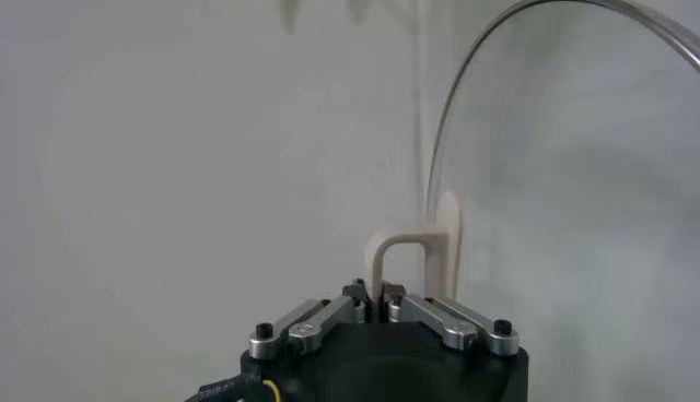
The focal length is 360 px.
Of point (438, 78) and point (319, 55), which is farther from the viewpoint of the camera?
point (319, 55)

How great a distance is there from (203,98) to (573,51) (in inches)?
19.44

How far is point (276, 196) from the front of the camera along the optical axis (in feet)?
1.959

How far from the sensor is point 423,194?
0.614m

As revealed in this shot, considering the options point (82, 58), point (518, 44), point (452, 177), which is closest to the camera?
point (518, 44)

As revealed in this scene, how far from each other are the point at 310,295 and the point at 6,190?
496 millimetres

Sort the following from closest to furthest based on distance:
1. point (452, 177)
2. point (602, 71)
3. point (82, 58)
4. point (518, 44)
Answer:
point (602, 71)
point (518, 44)
point (452, 177)
point (82, 58)

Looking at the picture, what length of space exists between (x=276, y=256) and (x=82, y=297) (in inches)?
12.63

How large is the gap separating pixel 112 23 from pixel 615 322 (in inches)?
26.84

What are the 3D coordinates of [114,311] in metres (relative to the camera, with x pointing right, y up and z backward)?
(-0.394, -0.175, -0.598)

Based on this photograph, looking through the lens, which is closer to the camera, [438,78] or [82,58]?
[438,78]

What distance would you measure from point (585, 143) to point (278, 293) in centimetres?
51.9

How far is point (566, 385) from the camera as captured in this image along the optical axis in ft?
0.916

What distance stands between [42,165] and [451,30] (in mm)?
618

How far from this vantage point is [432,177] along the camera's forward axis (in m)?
0.561

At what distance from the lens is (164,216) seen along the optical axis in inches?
22.81

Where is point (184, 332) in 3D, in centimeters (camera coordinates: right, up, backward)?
(-28.7, -21.7, -62.0)

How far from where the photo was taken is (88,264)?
578 millimetres

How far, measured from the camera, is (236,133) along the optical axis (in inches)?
22.45

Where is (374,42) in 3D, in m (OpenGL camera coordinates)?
(0.039, 0.261, -0.569)

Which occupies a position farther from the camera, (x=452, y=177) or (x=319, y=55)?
(x=319, y=55)

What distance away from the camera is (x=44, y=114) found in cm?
53.1

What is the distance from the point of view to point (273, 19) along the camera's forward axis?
1.787 ft
